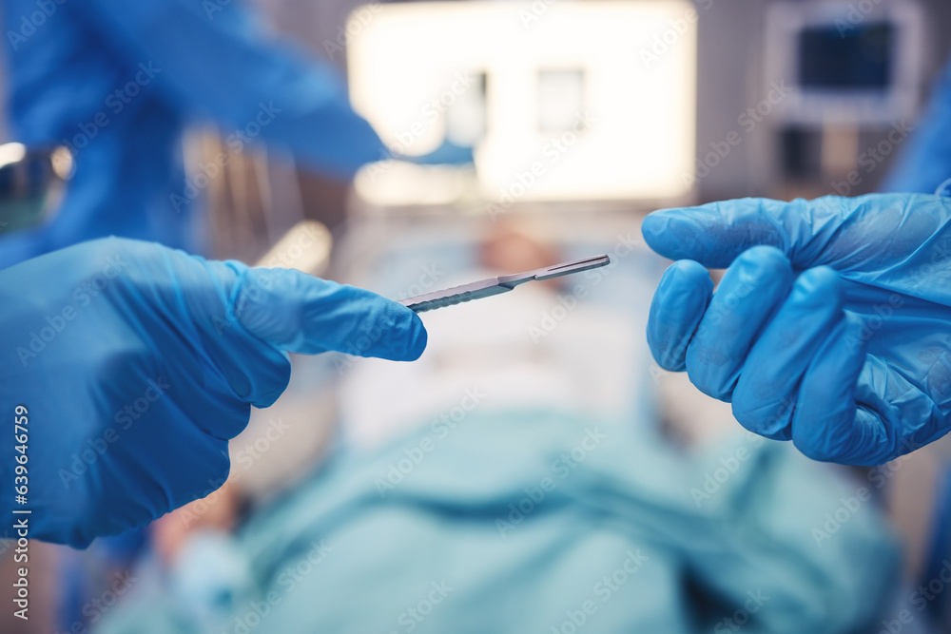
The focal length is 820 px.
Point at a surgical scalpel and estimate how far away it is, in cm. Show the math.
Position in the image: (498, 284)
Opposite edges: (403, 305), (609, 258)
Span in pixels = √((609 - 403)² + (305 - 258)²) = 211 px
Actual span ≈ 7.0 cm
Depth = focal length · actual span / span in pixels = 820 · 7.0 / 211 = 27.2 cm
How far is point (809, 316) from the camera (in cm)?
24.9
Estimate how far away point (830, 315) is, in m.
0.247
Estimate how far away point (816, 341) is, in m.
0.253
